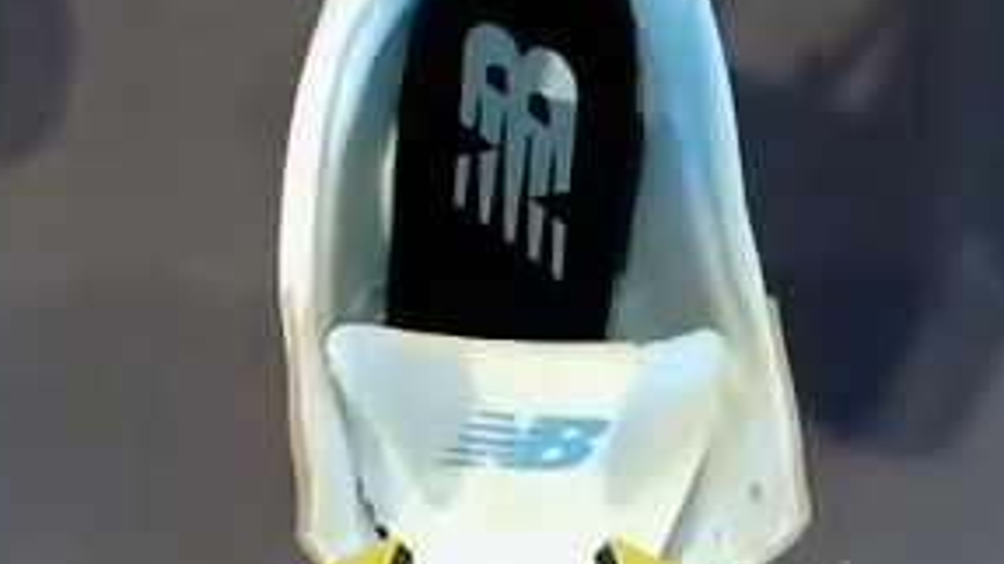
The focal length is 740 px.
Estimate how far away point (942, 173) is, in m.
0.220
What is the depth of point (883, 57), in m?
0.213
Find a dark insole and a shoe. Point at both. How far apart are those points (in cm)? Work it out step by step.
Dark insole: at (515, 103), depth ≈ 16.9 cm
Shoe: at (540, 373), depth ≈ 12.1 cm
Offset across the image ≈ 5.6 cm
Depth offset = 16.9 − 12.1 = 4.8 cm
Total distance = √(offset across the image² + depth offset²) = √(5.6² + 4.8²) = 7.4 cm
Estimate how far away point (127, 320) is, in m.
0.217
